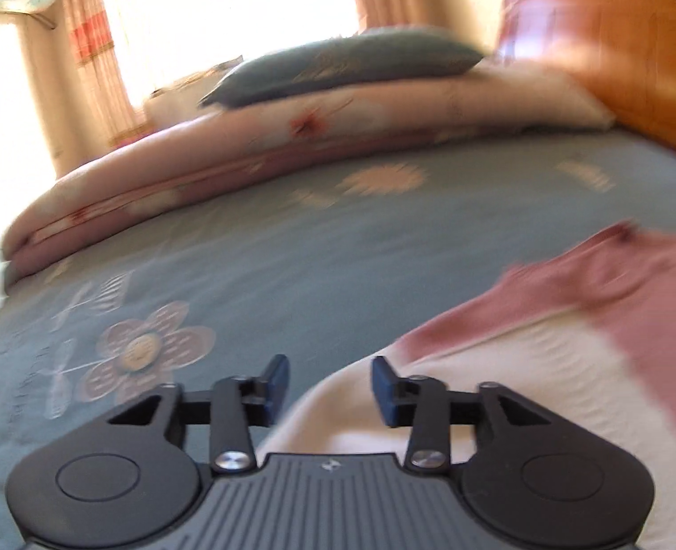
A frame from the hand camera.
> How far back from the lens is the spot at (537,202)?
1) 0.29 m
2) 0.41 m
2
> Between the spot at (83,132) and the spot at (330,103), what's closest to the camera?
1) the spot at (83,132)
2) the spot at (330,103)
2
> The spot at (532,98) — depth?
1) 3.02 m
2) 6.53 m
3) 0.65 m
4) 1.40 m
3
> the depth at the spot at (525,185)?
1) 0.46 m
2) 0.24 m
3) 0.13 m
1
